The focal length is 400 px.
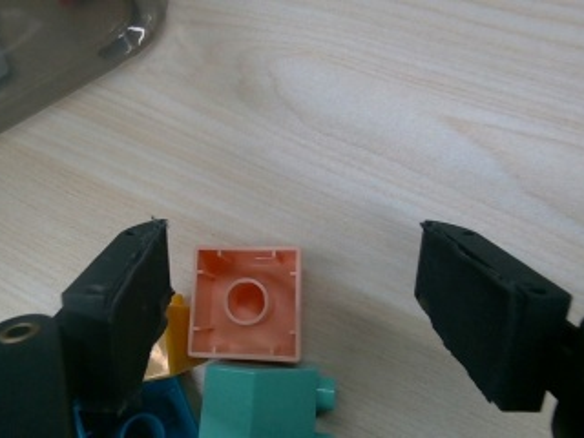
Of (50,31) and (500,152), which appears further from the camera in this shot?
(50,31)

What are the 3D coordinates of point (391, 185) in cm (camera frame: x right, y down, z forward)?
(3.5, -1.2, 14.3)

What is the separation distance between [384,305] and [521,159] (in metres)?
0.069

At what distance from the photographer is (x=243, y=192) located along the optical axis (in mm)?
145

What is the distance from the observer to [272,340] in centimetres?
11.1

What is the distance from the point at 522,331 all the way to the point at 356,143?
0.093 metres

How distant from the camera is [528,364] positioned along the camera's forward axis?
69 mm

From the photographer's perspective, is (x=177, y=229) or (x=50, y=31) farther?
(x=50, y=31)

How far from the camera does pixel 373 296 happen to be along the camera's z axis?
0.134m

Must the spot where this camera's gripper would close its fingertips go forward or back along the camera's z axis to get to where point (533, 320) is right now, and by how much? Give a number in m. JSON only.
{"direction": "back", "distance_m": 0.046}

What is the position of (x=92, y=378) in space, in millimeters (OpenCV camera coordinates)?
(-33, 26, 63)

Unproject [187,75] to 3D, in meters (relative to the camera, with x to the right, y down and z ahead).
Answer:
(-0.043, -0.059, 0.159)

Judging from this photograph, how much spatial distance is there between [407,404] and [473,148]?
89 millimetres

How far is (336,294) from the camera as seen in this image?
135mm

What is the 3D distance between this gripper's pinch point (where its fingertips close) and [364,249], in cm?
3.6

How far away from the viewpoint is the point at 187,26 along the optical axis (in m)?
0.165

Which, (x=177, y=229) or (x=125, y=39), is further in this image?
(x=125, y=39)

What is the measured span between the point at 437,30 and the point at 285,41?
5.8 centimetres

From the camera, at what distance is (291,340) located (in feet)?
0.364

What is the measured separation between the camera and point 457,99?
0.149m

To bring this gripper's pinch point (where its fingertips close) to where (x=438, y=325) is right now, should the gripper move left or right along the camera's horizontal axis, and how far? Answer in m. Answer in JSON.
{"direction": "right", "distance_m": 0.033}

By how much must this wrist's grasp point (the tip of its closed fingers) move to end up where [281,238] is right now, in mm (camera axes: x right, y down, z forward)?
(-3, 0, 28)

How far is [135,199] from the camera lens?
0.147m

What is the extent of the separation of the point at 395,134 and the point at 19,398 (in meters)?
0.134
